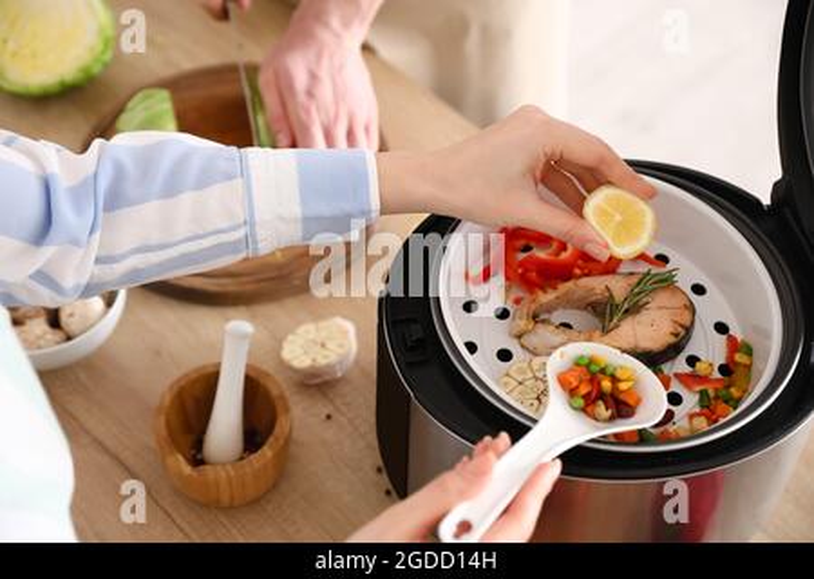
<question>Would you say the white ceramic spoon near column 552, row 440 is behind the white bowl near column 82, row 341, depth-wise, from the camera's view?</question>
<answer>no</answer>
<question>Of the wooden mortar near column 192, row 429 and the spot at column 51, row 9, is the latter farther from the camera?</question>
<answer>yes</answer>
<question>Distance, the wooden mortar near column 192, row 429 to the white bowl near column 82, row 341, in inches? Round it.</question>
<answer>about 5 in</answer>
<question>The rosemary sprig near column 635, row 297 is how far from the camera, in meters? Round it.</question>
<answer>about 1.36 m</answer>
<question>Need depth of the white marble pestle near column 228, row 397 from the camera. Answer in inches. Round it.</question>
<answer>about 53 in</answer>
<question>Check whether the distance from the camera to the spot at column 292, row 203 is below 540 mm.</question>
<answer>no</answer>
